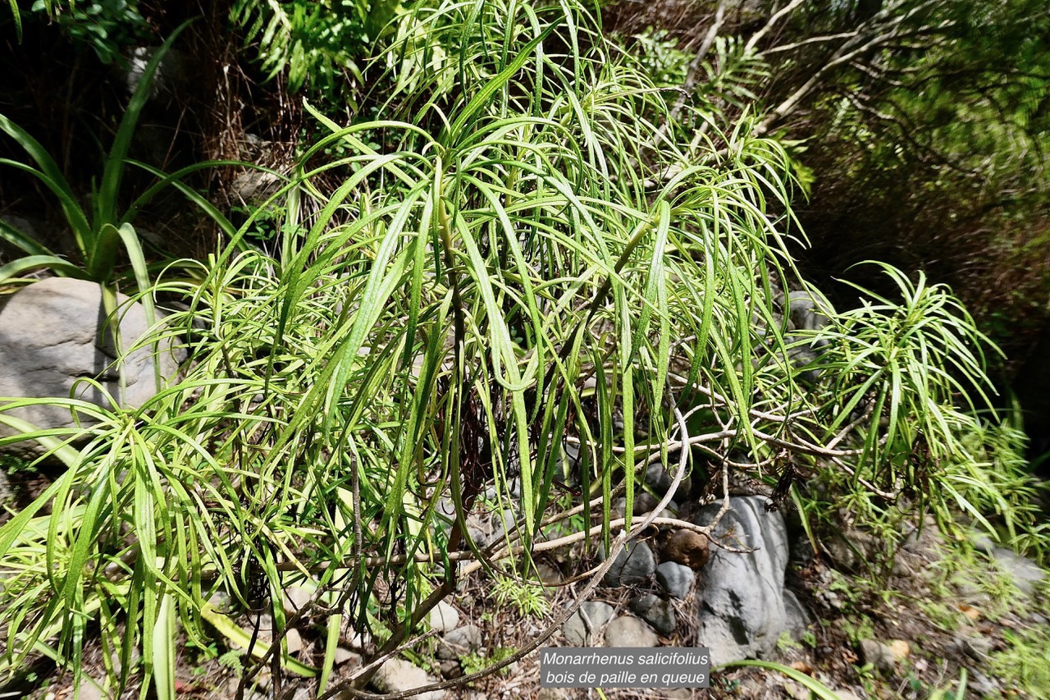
1. Along the viewing direction, how far away is the rock at pixel (743, 583) in centimeters? Reply in plain English.
In camera coordinates, the rock at pixel (743, 583) has a depth of 107.6 centimeters.
